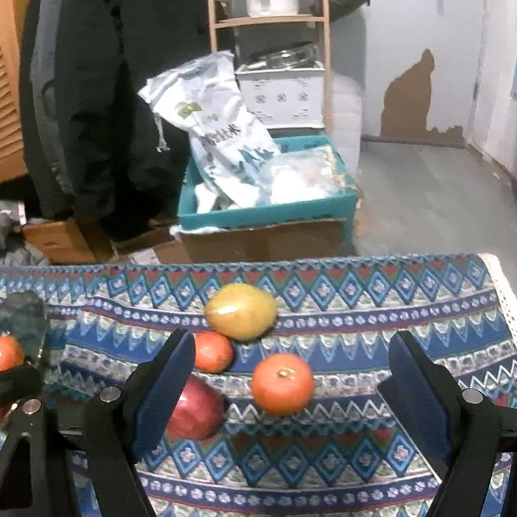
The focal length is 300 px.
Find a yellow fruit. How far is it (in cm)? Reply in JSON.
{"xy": [241, 311], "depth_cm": 30.4}
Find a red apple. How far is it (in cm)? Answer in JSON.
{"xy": [197, 414], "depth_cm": 23.1}
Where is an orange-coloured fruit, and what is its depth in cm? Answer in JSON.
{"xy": [281, 384], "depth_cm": 25.9}
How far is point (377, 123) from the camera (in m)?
1.534
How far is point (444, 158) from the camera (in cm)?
147.6
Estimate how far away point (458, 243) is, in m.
0.988
